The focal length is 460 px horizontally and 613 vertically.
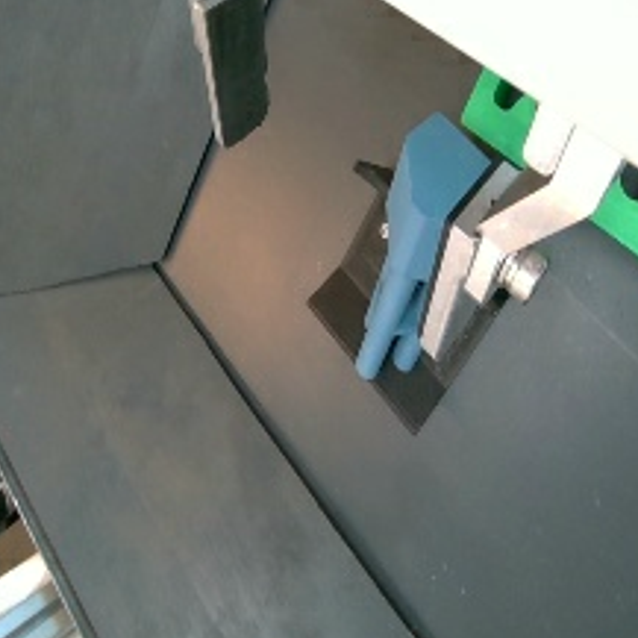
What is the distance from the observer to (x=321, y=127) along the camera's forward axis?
40.4cm

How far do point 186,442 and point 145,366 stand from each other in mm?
78

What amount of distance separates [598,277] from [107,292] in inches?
18.33

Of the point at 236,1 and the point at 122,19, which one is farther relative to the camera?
the point at 122,19

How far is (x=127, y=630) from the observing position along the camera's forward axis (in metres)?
0.396

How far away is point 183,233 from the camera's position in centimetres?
49.3

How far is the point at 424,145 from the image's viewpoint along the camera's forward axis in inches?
10.13

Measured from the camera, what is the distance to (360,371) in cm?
35.9

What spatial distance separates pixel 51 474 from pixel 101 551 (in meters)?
0.077

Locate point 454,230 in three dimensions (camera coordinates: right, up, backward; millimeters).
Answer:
(33, 16, -112)

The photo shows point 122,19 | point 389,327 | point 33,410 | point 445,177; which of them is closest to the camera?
point 445,177

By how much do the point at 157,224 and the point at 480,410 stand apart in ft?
1.146

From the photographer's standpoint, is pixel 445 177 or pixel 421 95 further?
pixel 421 95

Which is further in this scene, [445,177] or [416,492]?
[416,492]

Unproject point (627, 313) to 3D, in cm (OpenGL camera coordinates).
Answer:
(21.0, 0.3, -31.4)

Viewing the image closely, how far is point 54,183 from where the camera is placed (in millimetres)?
452

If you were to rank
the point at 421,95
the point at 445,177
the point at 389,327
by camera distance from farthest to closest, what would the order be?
the point at 421,95, the point at 389,327, the point at 445,177

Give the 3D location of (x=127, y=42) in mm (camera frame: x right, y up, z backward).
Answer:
(-175, 190, -407)

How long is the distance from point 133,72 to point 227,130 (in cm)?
32.6

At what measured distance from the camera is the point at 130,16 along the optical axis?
39.8cm

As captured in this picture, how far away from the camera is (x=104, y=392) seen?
464 millimetres

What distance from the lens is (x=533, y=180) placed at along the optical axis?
0.330 ft

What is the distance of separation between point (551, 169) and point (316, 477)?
0.381 meters
